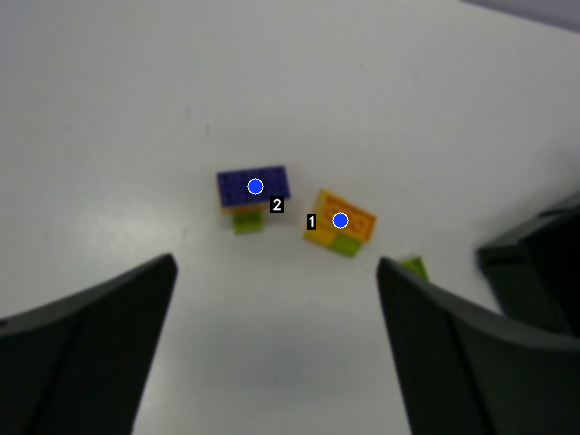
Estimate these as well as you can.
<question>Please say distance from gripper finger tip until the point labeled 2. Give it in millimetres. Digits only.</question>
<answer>176</answer>
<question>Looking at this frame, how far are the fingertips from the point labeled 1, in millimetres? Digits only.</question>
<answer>244</answer>
